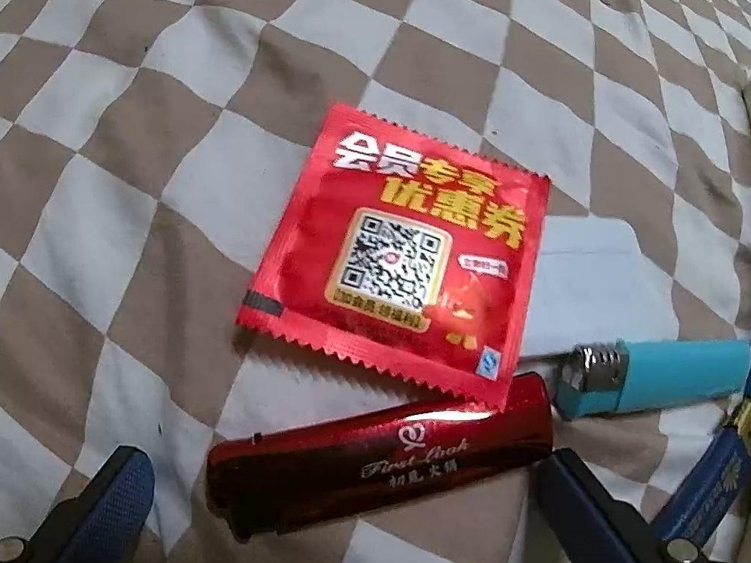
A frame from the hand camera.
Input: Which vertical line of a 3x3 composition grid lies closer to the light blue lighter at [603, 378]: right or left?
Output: Right.
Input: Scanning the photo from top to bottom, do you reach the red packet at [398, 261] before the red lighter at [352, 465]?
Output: Yes.
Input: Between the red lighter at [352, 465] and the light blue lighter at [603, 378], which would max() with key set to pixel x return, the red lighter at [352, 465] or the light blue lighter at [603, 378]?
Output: The light blue lighter.
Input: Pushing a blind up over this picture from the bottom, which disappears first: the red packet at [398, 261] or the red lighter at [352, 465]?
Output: The red lighter.
